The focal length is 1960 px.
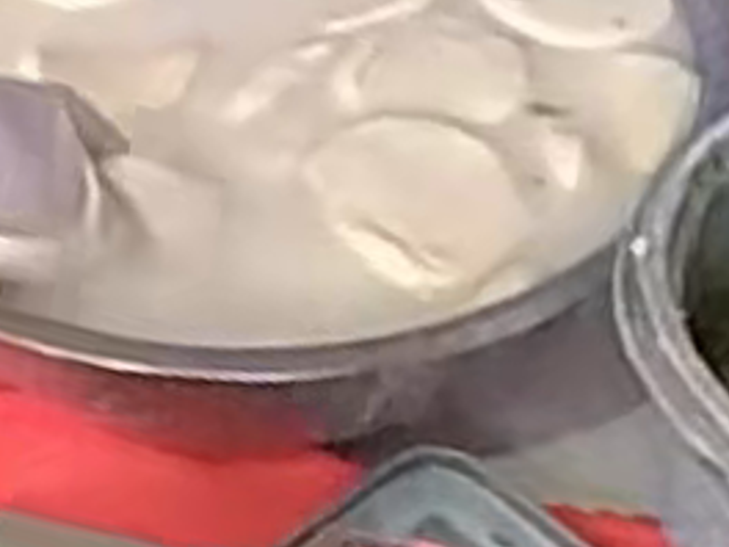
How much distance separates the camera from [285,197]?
0.728 metres

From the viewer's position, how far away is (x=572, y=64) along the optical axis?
2.550 ft

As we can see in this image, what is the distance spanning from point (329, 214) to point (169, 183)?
2.46 inches

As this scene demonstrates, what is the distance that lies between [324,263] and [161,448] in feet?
0.327

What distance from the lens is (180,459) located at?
743 millimetres

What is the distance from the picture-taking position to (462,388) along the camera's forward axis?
2.495 feet

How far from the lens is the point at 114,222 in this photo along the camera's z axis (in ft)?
2.276

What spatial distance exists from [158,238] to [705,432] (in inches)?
8.55

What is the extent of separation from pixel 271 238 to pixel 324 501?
101 mm

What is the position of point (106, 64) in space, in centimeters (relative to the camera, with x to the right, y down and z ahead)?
(-10.4, -8.4, 78.8)

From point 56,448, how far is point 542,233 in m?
0.201

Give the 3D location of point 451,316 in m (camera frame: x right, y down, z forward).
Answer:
(0.029, 0.014, 0.656)

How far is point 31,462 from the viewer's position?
0.742 meters

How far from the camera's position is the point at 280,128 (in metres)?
0.765

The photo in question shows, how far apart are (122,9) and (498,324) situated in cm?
24.5

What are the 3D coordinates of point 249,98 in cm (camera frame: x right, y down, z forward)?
(-4.5, -7.0, 77.6)

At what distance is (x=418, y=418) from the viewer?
2.479ft

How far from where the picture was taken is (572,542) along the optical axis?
0.716 meters
